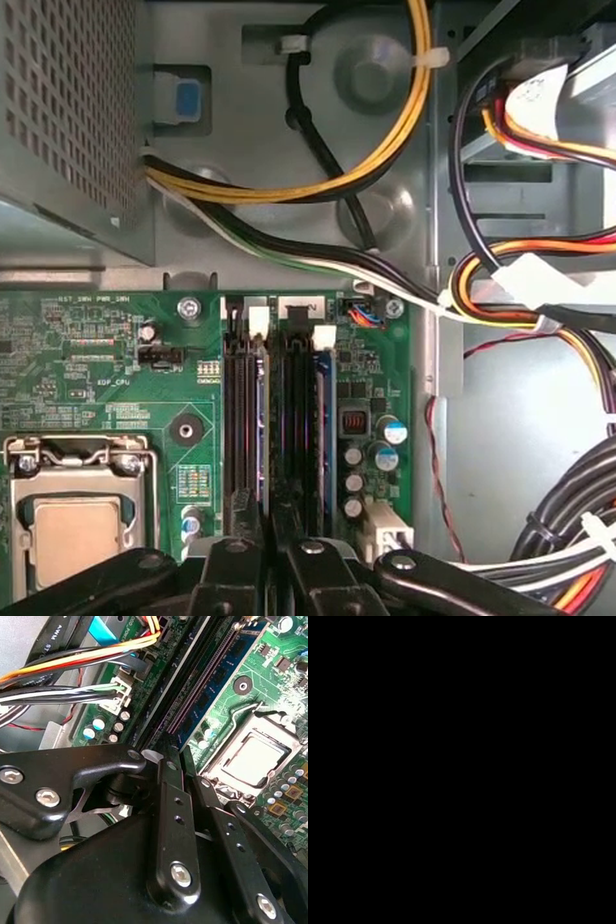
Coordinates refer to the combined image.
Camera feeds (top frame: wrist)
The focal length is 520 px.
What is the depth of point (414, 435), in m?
0.192
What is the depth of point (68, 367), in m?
0.183
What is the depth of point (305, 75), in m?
0.193
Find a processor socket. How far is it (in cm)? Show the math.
Position in the image: (76, 510)
Endpoints: (11, 518), (158, 509)
Size in pixels = sqrt((158 - 11)^2 + (518 - 509)^2) = 147 px
Real size ≈ 5.0 cm
Depth = focal length * real size / size in pixels = 520 * 5.0 / 147 = 17.7 cm
